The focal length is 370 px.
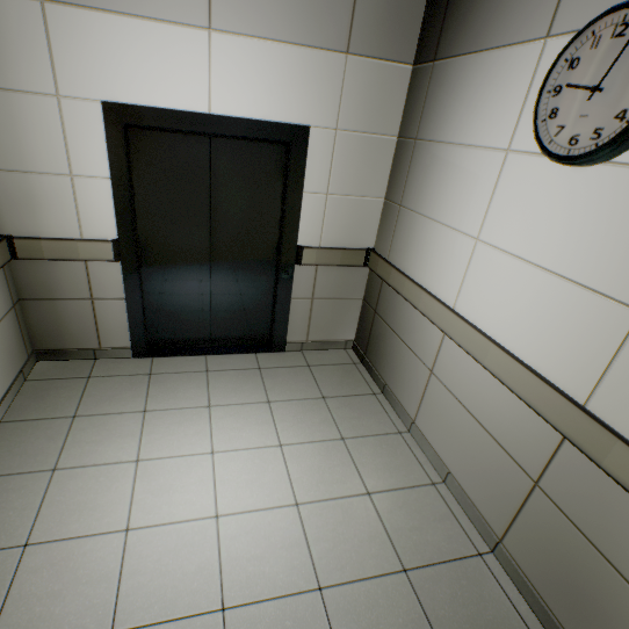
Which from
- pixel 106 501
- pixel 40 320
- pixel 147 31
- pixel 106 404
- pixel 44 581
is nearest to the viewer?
pixel 44 581

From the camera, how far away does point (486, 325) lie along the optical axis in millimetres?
2304

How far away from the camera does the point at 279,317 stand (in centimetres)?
370

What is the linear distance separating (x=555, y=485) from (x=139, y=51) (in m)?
3.57

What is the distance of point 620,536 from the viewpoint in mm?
1596

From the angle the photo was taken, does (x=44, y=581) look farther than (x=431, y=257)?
No

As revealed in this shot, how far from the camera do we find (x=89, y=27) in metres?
2.37

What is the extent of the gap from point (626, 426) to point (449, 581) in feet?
4.05

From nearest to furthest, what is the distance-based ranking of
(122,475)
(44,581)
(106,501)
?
(44,581), (106,501), (122,475)

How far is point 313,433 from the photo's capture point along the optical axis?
2902 mm

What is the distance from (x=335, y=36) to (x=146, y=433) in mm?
3222

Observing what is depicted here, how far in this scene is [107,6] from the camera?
7.72 ft

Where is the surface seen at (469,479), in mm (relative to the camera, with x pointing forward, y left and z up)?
(2435, -1002, -1081)

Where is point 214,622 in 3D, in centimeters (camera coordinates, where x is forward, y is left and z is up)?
(168, 48, -147)

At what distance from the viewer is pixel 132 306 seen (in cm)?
322

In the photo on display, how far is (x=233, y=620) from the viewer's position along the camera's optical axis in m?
1.71

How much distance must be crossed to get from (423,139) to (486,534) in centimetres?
274

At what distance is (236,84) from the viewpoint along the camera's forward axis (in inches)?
108

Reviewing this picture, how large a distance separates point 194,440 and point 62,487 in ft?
2.77

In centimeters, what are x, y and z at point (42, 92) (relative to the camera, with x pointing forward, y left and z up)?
(243, 182, 147)

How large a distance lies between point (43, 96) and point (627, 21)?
3.16 m

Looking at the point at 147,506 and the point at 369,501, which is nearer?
the point at 147,506

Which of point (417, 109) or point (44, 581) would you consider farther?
point (417, 109)
